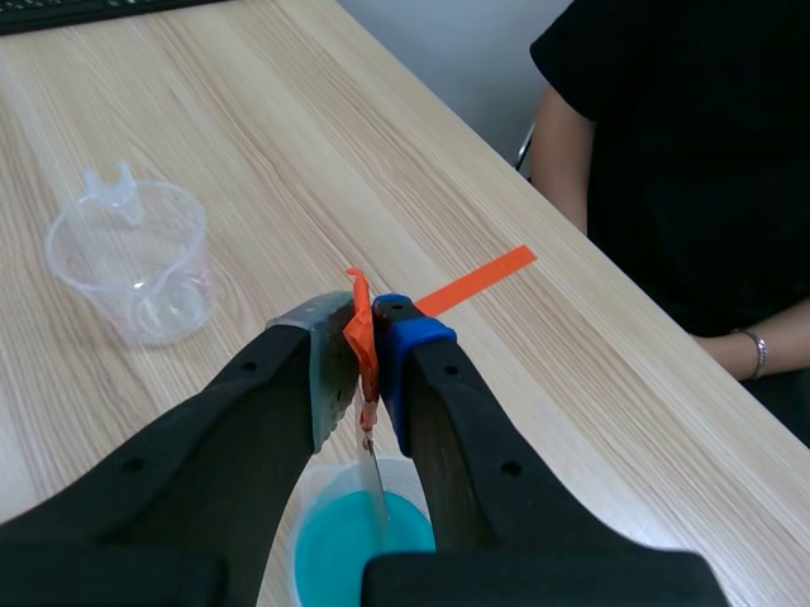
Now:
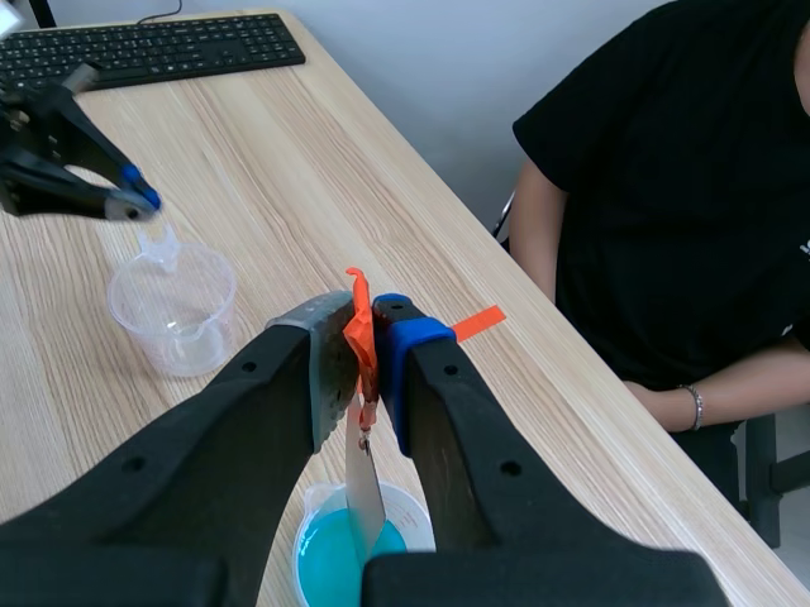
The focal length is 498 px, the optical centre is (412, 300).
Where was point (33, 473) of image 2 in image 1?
out of view
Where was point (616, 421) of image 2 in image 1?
[677, 371]
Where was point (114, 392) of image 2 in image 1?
[74, 367]
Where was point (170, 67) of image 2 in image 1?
[131, 1]
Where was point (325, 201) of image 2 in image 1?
[317, 138]
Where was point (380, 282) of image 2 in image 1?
[384, 224]
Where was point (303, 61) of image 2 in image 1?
out of view
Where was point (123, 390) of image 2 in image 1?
[84, 364]
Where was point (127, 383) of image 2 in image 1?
[89, 356]
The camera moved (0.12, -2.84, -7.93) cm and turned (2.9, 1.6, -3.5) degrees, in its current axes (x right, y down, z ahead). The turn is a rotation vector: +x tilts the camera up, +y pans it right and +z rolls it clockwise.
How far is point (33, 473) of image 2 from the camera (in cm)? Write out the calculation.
Same point in image 1: out of view, so can't triangulate
Estimated depth ~ 36.9 cm
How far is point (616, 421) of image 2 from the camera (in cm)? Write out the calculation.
Same point in image 1: (677, 371)
Lens distortion: small
With the camera's turn undone = (677, 371) rotated by (-2.9, -1.6, 3.5) degrees = (656, 411)
Disparity in x = 656 - 616 = 40 px
Pixels from centre = 656 - 412 = 244 px
Depth = (focal length * move right - pixels from centre * move ahead) / disparity = (498 * 0.12 - 244 * (-7.93)) / 40 = (59.76 - (-1934.92)) / 40 = 1994.68 / 40 = 49.9 cm
